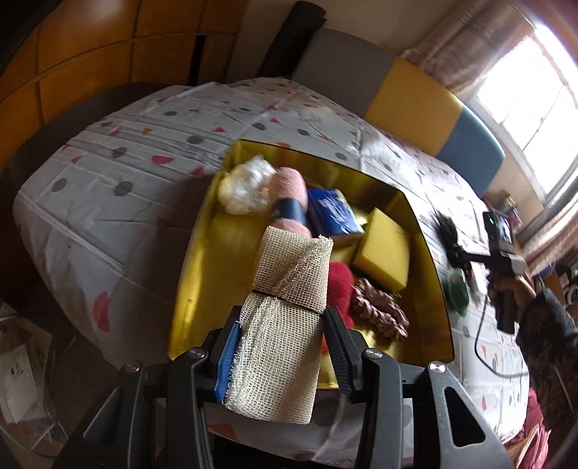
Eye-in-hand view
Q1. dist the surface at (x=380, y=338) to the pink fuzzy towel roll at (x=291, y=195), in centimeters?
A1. around 18.8 cm

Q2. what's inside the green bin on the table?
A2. the bin is actually yellow, and it holds a mix of soft items such as rolled cloths, a sponge and a scrunchie.

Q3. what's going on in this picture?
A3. a black gripper is holding a rolled cream mesh cloth over a yellow bin of soft household items on a patterned table cover, with another person's hand holding a black device off to the right.

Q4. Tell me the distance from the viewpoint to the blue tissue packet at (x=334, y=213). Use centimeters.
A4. around 25.6 cm

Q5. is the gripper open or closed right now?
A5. it's partly open, with its fingers on either side of a rolled-up cream mesh cloth.

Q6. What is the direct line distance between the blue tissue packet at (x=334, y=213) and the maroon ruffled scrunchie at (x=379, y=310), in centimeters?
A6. around 12.5 cm

